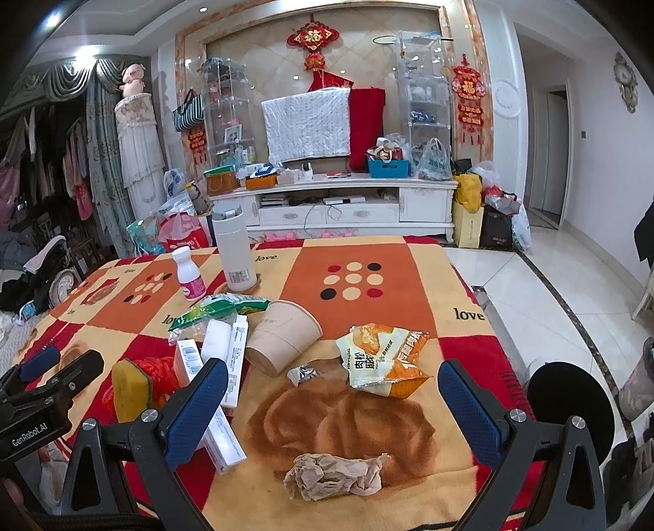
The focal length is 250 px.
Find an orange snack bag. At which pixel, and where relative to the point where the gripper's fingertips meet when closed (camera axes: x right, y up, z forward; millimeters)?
[384,360], offset (58, -37, 127)

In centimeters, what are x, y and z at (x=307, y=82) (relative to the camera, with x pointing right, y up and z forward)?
(-18.7, 177.8, 160.5)

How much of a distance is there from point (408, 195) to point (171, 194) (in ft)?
7.119

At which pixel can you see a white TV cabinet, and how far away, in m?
[339, 204], 1.786 m

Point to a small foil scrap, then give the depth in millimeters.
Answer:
(301, 374), 287 millimeters

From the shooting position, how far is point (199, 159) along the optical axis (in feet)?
6.570

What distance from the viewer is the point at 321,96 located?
1.619 m

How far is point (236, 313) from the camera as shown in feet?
0.985

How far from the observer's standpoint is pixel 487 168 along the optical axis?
1.591m

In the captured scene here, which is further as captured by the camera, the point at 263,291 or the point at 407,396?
the point at 263,291

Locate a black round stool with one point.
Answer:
[570, 404]

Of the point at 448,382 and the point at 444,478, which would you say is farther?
the point at 444,478

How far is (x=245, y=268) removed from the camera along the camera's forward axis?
0.474m

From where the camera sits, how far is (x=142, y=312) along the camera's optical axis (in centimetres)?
44.7

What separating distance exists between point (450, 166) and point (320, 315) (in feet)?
5.481

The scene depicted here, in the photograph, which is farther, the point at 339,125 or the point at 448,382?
the point at 339,125

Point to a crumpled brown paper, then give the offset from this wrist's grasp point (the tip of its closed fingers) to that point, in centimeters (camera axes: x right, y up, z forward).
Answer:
[333,476], offset (0.3, -11.3, 3.3)

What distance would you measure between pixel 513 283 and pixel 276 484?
1638mm

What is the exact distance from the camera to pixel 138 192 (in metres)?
1.829

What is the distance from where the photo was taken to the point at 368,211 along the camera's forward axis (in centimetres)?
177.7

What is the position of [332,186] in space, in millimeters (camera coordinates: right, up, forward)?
(22, 751, 1710)

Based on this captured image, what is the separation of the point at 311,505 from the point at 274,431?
93 mm

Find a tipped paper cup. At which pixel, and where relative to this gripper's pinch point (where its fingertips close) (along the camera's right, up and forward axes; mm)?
(282, 336), offset (-57, -20, 170)
